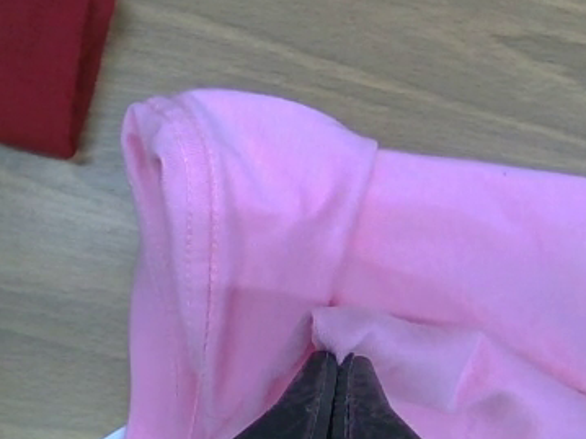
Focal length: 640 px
The camera's distance to the rolled sleeve at pixel x=191, y=222 comes out to 18.5 cm.
In this image, the depth of pixel x=578, y=247 is roughly 22.6 cm.
Checking pixel x=477, y=421 against pixel x=263, y=88, the one with less depth is pixel x=477, y=421.
Pixel x=477, y=258 has a depth from the camera of 21.7 cm.
